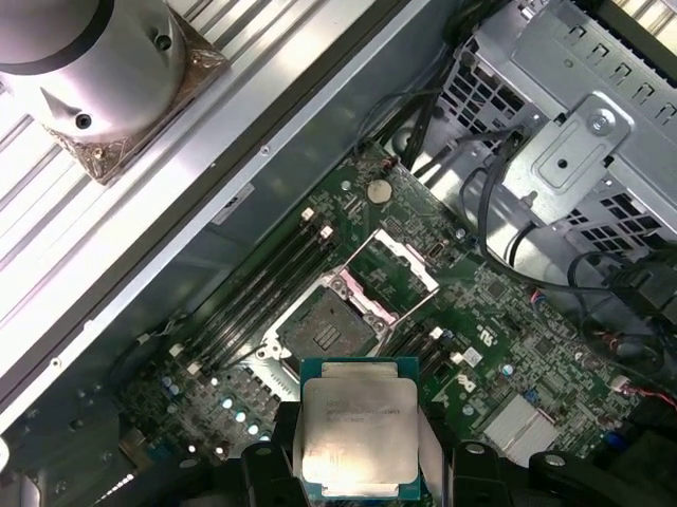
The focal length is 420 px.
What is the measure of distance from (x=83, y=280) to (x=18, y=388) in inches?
7.85

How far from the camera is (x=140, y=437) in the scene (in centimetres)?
30.8

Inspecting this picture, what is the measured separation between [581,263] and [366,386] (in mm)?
277

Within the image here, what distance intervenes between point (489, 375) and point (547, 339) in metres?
0.055

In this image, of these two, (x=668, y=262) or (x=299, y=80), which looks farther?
(x=668, y=262)

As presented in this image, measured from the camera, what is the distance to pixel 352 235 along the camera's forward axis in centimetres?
34.2

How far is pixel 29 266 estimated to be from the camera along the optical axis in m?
0.368

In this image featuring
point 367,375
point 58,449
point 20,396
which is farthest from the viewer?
point 58,449

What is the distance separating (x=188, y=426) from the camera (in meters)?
0.333

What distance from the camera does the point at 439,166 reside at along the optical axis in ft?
1.178

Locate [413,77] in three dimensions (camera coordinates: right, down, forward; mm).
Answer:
(61, -142, 328)

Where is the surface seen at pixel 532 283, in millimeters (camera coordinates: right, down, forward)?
(154, 20, 327)

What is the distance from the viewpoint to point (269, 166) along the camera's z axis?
0.206m

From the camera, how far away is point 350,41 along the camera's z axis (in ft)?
0.653

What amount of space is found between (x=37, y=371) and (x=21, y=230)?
0.795 feet

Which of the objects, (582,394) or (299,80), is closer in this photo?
(299,80)

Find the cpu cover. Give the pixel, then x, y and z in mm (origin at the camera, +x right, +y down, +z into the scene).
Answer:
(395, 269), at (48, 9, 339)

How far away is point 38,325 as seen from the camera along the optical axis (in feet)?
1.194
